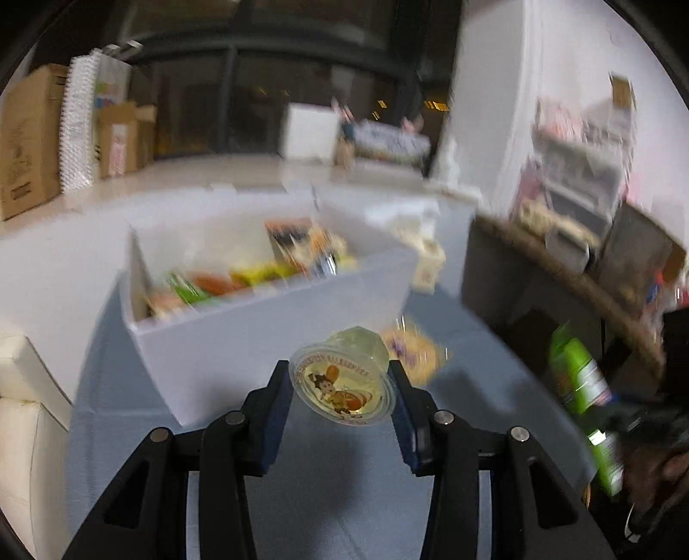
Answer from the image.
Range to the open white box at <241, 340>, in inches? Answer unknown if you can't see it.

Approx. 7.1 inches

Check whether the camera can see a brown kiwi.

No

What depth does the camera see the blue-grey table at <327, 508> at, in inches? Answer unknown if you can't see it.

Approx. 6.1 inches

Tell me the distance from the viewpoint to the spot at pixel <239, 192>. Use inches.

Approx. 15.6 inches

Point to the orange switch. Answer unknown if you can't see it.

unknown

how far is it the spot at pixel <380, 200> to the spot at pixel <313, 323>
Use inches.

Approx. 15.0 inches

